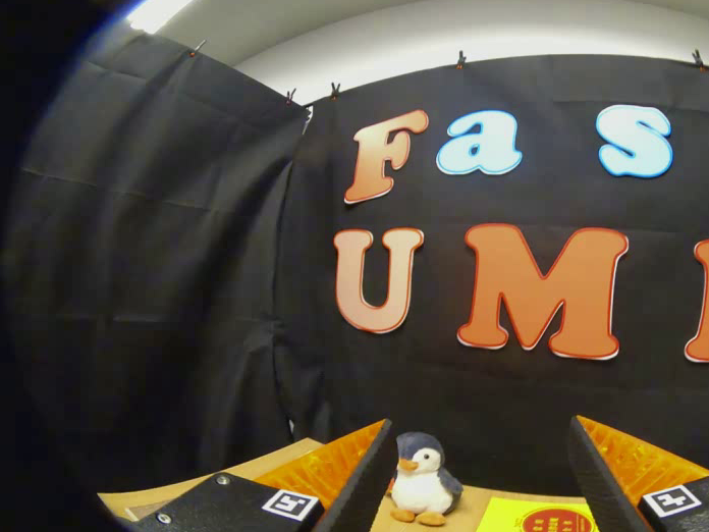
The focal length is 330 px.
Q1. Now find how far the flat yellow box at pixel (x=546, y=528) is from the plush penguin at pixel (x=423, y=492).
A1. Approx. 23.9 cm.

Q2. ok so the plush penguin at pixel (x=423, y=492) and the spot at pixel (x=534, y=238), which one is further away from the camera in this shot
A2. The spot at pixel (x=534, y=238).

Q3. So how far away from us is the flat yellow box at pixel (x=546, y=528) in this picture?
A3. Approx. 32.7 cm.

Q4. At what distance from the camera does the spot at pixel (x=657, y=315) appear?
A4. Approx. 47.1 cm.

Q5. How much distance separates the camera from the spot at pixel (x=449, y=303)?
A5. Approx. 80.1 cm.

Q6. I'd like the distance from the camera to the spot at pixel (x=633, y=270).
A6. Approx. 52.4 cm.

